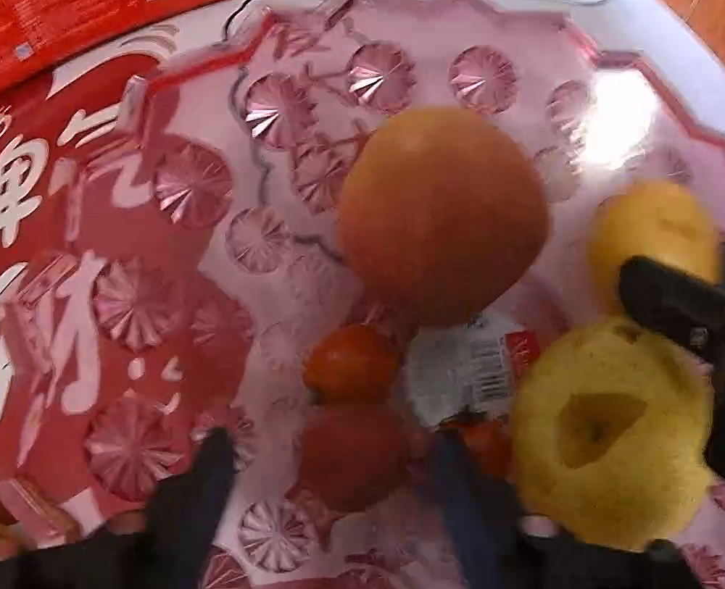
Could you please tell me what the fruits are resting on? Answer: They are resting on a clear, pinkish plastic tray with a raised round pattern.
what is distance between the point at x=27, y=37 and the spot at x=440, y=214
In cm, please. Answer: 27.9 centimeters
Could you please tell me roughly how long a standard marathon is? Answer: A standard marathon is about 42.2 kilometres long.
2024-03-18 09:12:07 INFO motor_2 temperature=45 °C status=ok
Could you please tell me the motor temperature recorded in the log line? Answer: The recorded motor temperature is 45 °C.
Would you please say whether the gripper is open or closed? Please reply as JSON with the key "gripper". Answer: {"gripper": "open"}
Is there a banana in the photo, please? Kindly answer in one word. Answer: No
